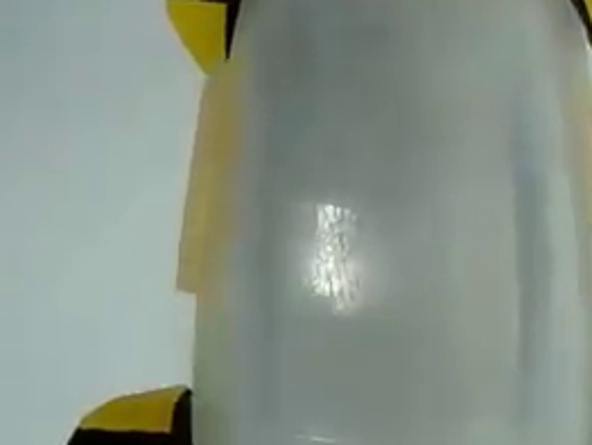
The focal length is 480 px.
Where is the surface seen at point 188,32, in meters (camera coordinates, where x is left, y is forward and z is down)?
(0.037, 0.144, -0.060)

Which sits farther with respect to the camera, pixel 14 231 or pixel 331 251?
pixel 14 231

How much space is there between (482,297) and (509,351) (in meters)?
0.019

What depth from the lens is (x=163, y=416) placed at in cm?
9.7

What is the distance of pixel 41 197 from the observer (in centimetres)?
20.4

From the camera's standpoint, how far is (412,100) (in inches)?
5.62

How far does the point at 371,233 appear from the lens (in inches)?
5.65

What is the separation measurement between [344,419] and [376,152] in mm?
82

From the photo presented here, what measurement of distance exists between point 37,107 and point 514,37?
222 mm

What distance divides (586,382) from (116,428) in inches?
5.32

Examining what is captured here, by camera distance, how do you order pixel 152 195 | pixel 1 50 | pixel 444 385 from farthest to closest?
1. pixel 1 50
2. pixel 152 195
3. pixel 444 385

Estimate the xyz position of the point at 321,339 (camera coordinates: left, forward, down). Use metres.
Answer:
(-0.007, 0.140, 0.035)

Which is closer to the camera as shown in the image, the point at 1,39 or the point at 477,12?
the point at 477,12

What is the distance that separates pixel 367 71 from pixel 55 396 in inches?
7.29

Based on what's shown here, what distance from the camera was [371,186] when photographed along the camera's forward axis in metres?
0.144

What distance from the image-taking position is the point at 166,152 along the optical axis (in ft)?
0.664

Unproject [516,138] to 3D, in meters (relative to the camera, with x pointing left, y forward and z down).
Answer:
(-0.069, 0.137, -0.026)

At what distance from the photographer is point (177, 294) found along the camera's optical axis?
0.188 meters

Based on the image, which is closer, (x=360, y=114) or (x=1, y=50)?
(x=360, y=114)

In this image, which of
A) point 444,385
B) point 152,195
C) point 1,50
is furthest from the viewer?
point 1,50

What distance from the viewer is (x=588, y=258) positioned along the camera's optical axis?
13.4cm

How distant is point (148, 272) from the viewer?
0.626 feet

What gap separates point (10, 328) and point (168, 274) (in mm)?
89
